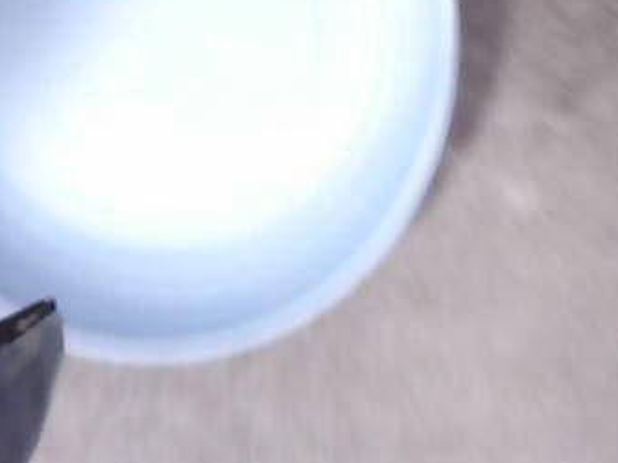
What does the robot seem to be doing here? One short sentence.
The gripper is at the rim of a pale round dish, possibly to pick it up or to put something in it.
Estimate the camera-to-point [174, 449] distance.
311 mm
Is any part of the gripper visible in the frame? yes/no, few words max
Yes, at the left edge.
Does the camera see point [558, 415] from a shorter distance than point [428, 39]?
No
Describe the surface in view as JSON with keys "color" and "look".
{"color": "greyish beige", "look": "blurry, slightly mottled"}
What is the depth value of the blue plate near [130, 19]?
265 mm
